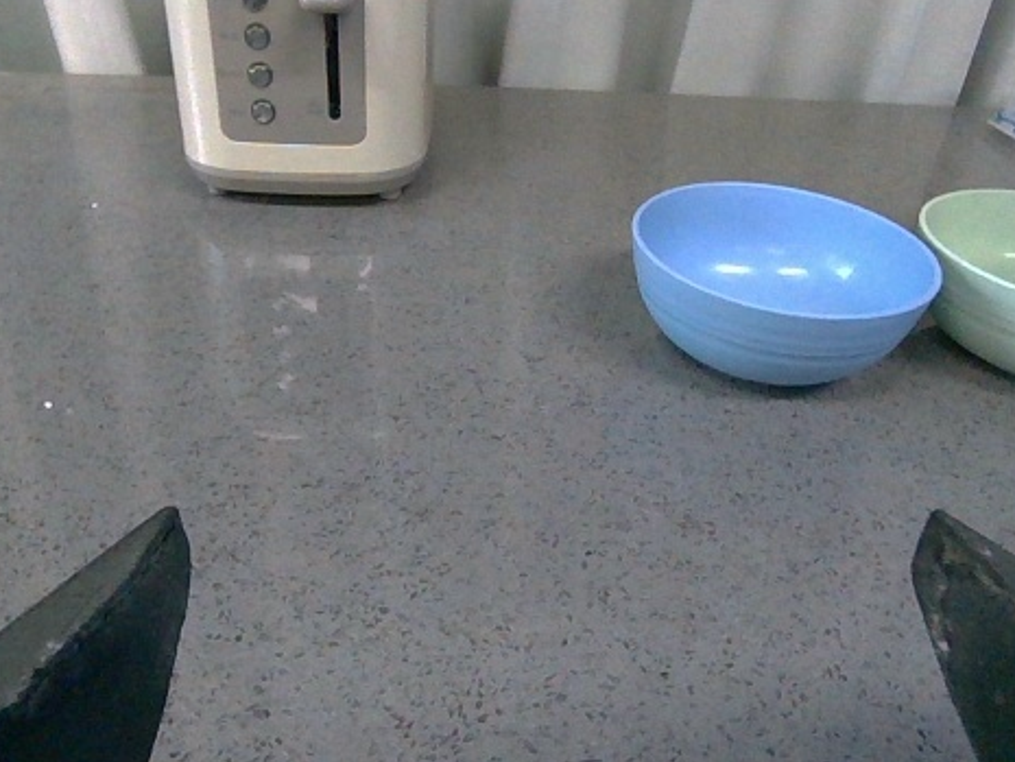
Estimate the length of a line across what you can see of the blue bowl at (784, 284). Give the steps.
Actual size ≈ 11.5 cm
Edges: (637, 257), (921, 314)
Size in the image = √((921 − 637)² + (314 − 257)²) = 290 px
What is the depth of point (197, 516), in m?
0.309
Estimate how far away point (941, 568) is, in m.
0.096
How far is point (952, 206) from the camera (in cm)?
44.3
